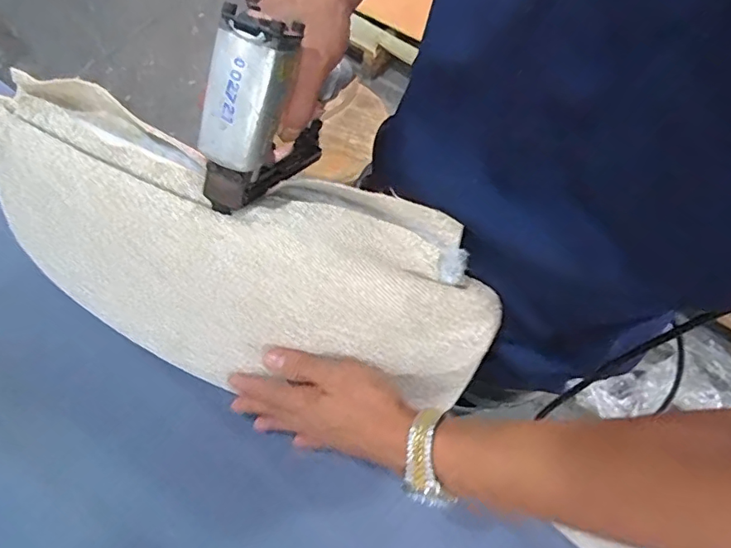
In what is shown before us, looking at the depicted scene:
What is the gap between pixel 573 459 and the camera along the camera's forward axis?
0.29 m

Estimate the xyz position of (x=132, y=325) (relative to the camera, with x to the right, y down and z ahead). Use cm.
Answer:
(-21.5, 4.8, 45.6)

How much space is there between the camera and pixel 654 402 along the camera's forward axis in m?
0.50

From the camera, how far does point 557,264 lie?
28.9 cm

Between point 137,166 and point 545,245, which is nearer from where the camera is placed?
point 545,245

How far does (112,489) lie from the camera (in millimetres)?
458

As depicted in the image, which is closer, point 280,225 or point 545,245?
point 545,245

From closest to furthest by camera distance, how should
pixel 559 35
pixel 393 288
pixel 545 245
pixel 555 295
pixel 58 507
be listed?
pixel 559 35 → pixel 545 245 → pixel 555 295 → pixel 393 288 → pixel 58 507

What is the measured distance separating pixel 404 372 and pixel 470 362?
50mm

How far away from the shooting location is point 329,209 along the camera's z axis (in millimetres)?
351

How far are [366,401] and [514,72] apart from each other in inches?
9.04

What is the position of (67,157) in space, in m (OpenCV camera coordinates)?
(-0.222, -0.087, 0.365)

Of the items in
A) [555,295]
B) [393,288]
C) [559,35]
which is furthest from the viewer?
[393,288]

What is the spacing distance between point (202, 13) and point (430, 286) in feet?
5.89

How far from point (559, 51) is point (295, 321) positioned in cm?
24.0

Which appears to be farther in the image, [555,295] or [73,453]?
[73,453]

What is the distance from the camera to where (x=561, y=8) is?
216mm

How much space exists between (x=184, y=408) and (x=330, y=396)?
7.73 inches

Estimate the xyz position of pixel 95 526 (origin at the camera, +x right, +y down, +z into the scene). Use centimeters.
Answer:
(-24.4, 22.8, 44.4)

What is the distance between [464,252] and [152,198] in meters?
0.22

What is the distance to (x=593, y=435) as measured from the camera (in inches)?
11.64

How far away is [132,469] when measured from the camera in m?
0.47

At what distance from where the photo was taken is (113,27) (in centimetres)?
159.6
